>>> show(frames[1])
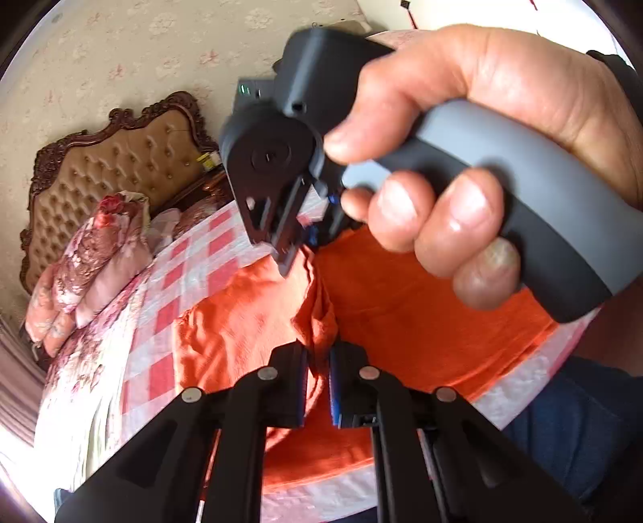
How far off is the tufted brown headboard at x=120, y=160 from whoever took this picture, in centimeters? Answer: 99.5
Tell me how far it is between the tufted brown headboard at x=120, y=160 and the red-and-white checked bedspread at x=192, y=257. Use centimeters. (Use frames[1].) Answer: 124.6
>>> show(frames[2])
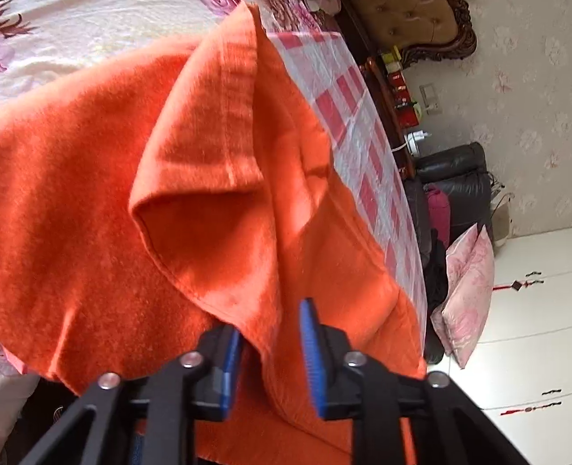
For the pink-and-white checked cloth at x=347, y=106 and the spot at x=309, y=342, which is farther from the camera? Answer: pink-and-white checked cloth at x=347, y=106
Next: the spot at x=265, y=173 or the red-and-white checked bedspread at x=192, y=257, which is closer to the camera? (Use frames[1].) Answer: spot at x=265, y=173
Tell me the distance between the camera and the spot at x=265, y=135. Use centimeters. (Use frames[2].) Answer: 16.3
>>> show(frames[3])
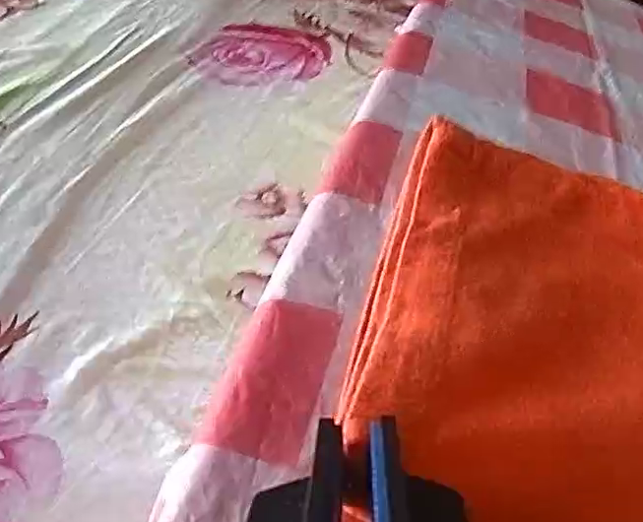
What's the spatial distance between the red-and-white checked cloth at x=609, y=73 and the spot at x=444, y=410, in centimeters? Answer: 31.3
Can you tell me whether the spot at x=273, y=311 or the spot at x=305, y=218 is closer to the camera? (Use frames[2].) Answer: spot at x=273, y=311
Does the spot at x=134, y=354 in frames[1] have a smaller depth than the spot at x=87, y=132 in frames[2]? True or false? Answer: False
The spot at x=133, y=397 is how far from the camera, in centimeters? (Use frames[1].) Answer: 22.0
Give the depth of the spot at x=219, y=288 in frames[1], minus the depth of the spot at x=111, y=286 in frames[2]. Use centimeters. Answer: 22.5
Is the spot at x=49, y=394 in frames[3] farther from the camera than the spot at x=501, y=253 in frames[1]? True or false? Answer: True
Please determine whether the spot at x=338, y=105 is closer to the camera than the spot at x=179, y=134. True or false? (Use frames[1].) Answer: True
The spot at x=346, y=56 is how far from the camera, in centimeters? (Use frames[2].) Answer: 41.4
